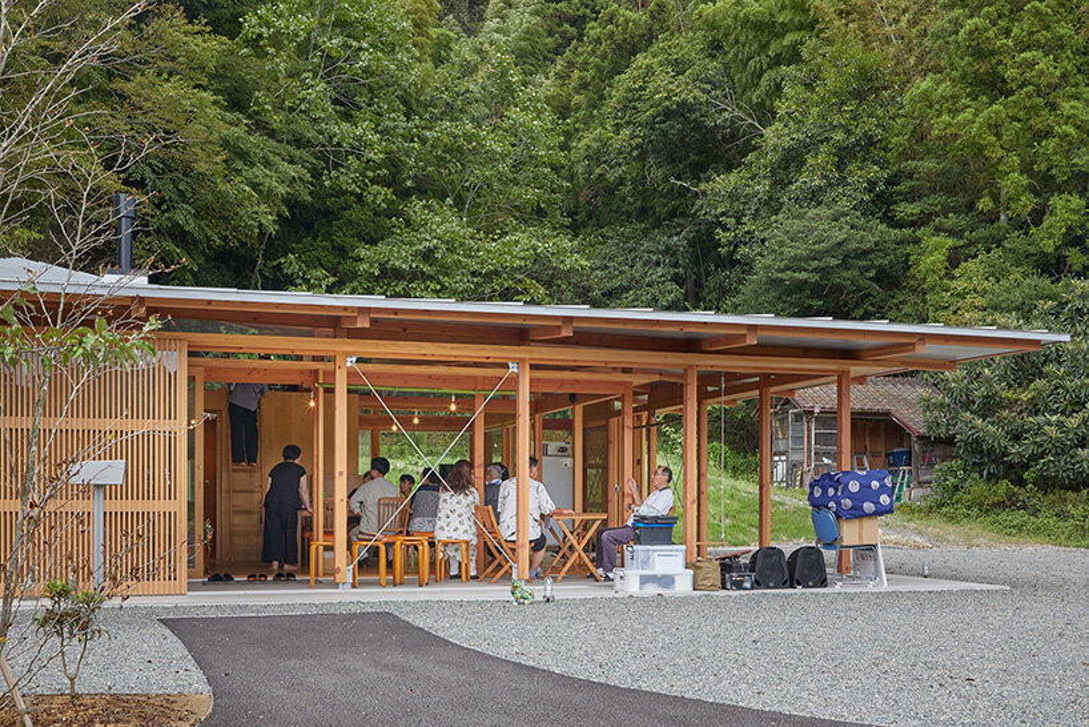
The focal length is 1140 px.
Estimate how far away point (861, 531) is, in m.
10.750
